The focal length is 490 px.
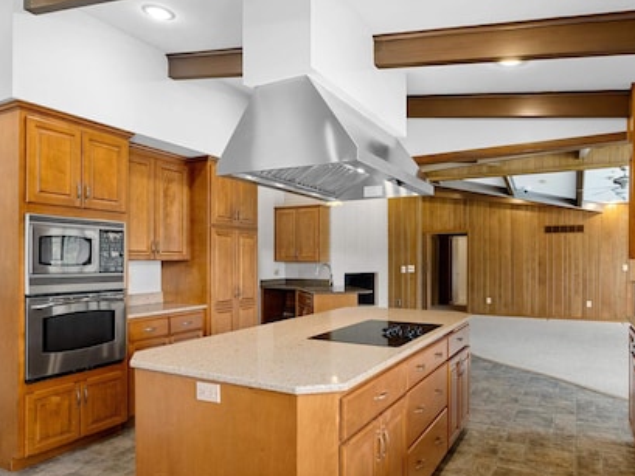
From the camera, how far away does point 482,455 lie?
335 centimetres

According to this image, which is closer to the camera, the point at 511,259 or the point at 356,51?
the point at 356,51

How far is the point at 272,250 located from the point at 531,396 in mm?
3816

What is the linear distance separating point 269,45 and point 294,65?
0.66 ft

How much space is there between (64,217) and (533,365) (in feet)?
18.4

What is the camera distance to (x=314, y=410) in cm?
173

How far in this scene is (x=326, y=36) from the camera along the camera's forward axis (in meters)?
2.58

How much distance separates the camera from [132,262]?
178 inches

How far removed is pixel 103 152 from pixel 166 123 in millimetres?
688

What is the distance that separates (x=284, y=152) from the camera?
246cm

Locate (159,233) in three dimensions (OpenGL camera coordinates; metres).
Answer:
(-1.41, 0.04, -4.38)

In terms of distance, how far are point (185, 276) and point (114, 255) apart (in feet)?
3.87

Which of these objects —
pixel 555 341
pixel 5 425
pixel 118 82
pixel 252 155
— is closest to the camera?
pixel 252 155

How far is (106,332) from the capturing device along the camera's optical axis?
3530 mm

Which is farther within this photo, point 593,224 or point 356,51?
point 593,224

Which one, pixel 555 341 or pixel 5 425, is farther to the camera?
pixel 555 341

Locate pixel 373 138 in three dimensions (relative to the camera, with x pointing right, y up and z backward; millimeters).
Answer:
(326, 579, -2930)

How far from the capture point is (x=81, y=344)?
338 cm

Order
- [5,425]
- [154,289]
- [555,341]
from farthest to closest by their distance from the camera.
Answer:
[555,341]
[154,289]
[5,425]

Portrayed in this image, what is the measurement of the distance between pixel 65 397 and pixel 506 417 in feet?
11.3

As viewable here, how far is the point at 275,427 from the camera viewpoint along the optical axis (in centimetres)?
174

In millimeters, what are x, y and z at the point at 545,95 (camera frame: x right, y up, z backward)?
(1869, 1166, -4135)

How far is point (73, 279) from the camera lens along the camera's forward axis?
11.0 ft
